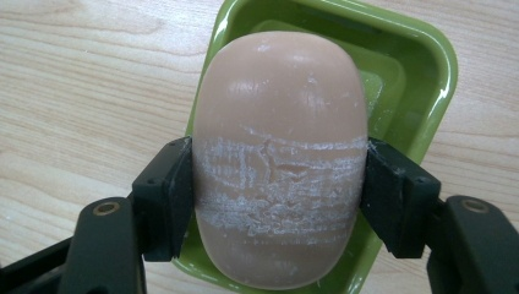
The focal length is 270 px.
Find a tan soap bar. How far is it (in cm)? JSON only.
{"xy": [279, 137], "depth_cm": 7.2}
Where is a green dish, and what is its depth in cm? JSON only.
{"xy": [400, 52], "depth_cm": 10.6}
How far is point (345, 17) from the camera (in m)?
0.099
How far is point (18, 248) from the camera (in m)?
0.171
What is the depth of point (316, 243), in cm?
8.0
